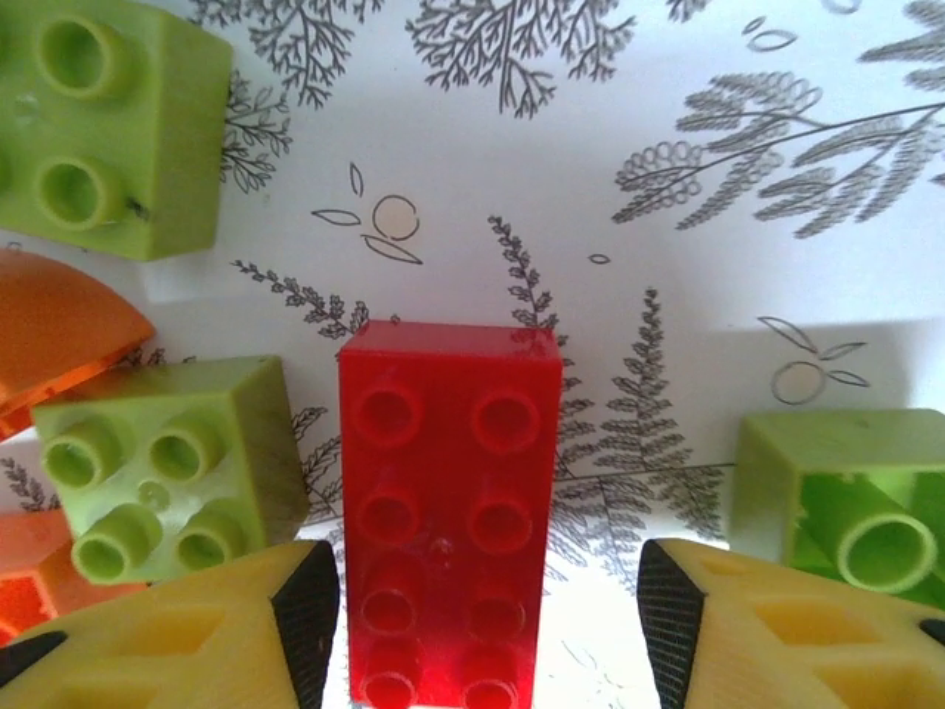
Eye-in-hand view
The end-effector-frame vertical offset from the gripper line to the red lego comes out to 15mm up.
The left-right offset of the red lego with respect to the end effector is 6mm left.
